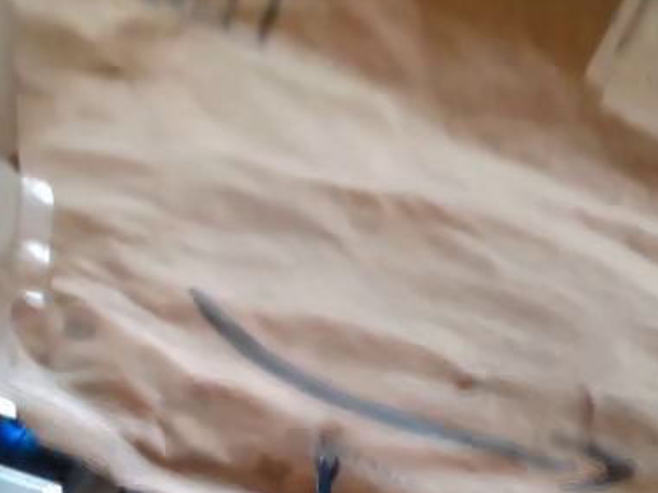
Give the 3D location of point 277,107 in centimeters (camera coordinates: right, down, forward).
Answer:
(-1.8, -5.0, 37.8)

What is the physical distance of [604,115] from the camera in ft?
1.103

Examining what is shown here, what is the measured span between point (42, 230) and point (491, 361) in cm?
23.3

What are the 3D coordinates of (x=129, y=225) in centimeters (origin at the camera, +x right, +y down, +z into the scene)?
(-9.5, -1.0, 50.4)

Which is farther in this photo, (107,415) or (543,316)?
(107,415)

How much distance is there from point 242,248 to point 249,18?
0.171 metres

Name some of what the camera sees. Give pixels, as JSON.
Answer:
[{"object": "thin dark-blue cable", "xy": [324, 486]}]

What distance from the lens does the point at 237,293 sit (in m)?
0.525

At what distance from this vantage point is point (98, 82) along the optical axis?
0.403 metres

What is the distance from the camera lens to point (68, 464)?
74.78 inches

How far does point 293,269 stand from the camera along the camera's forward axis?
49.1 centimetres

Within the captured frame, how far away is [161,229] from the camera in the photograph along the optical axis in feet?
1.639

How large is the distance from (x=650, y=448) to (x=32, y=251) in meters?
0.337

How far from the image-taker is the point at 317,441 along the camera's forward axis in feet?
2.199

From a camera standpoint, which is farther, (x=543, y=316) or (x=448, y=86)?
(x=543, y=316)

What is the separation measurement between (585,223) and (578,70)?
0.090m

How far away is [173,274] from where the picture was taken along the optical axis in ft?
1.733

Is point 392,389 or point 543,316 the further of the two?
point 392,389
